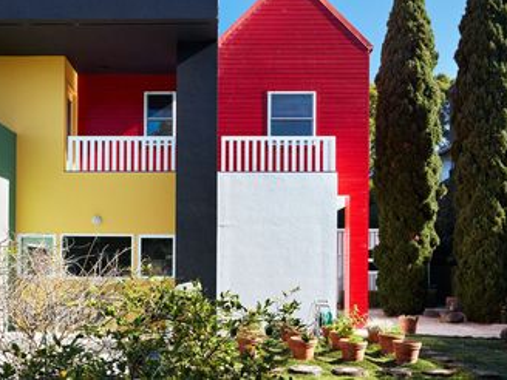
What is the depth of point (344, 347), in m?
12.180
